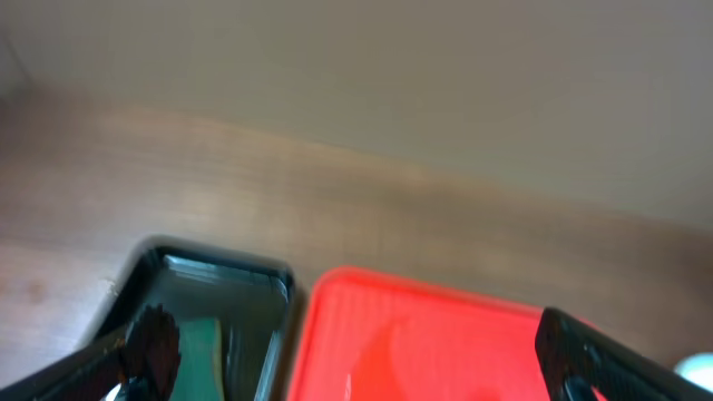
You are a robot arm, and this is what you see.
Am I supposed to move up or down in my camera frame to point at the red tray at (409, 340)? Answer: down
The black tray at (231, 285) right of the gripper? Answer: no
The black tray at (231, 285): how far in front of the fingers, along the direction the hand points (mm)? Leave out the unit. Answer: 284
